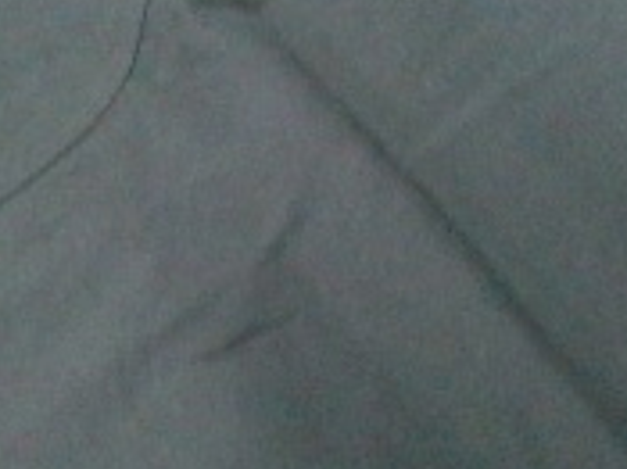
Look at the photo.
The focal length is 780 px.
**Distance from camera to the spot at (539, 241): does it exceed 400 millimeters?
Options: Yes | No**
No

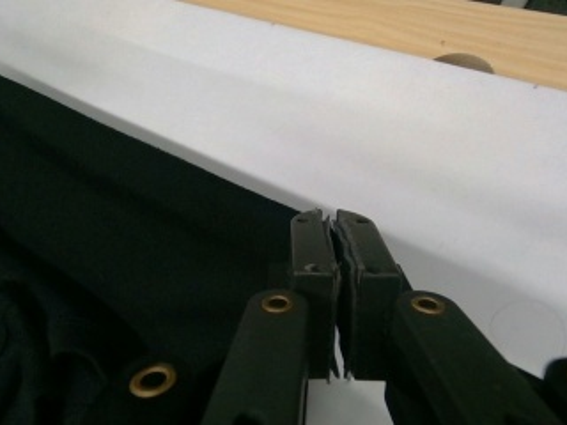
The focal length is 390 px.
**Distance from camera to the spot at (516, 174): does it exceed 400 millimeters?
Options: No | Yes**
No

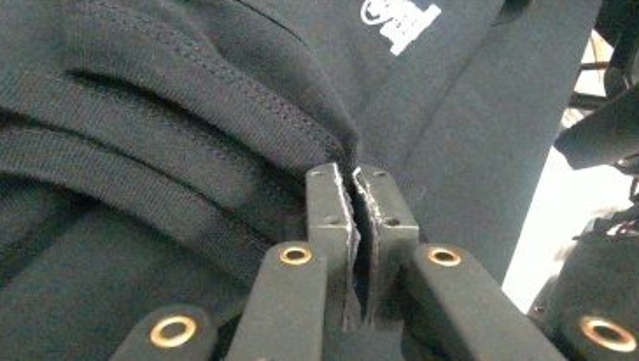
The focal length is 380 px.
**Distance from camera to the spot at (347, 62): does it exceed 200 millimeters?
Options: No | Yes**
No

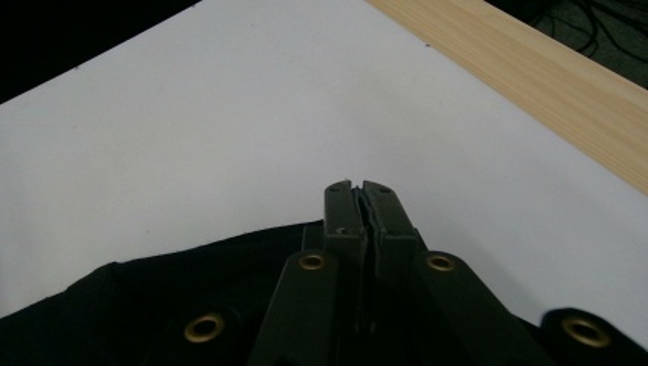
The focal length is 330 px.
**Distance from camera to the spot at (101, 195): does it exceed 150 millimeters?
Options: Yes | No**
Yes

